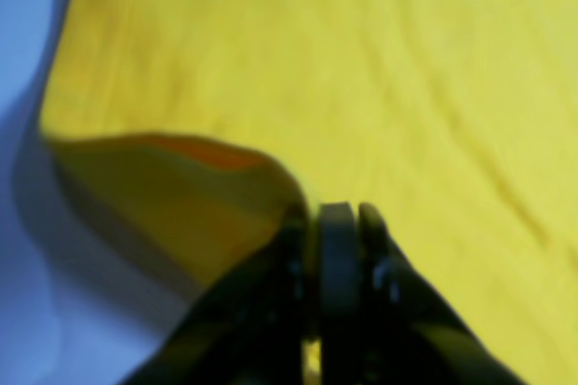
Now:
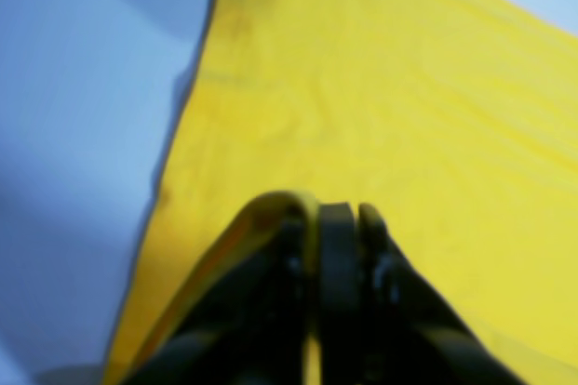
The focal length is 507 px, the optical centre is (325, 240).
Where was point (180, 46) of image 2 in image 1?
out of view
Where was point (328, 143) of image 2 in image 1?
out of view
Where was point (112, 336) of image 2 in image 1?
[63, 18]
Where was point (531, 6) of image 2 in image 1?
out of view
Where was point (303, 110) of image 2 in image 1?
out of view
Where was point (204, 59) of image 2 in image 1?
out of view
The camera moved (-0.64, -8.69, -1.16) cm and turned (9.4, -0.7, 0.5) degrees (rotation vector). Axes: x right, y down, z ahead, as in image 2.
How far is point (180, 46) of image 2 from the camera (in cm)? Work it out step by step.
Match in image 1: out of view, so can't triangulate
Depth ≈ 27.3 cm
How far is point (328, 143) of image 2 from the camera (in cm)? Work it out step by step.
Match in image 1: out of view, so can't triangulate
Depth ≈ 28.5 cm
